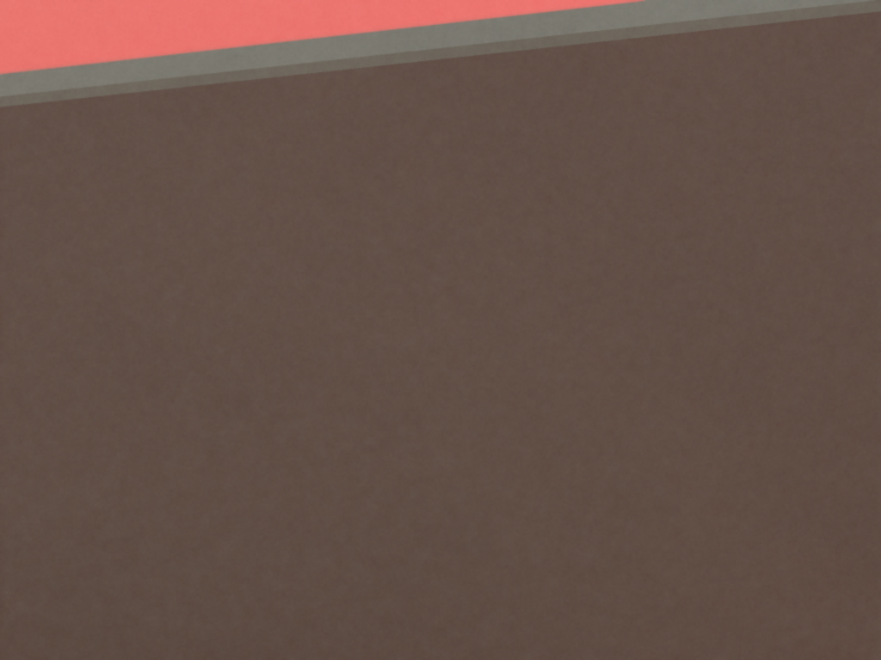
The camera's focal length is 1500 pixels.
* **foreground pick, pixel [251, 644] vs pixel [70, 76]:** pixel [70, 76]
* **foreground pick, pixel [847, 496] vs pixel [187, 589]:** pixel [847, 496]
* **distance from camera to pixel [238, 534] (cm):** 26
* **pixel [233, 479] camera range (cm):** 25
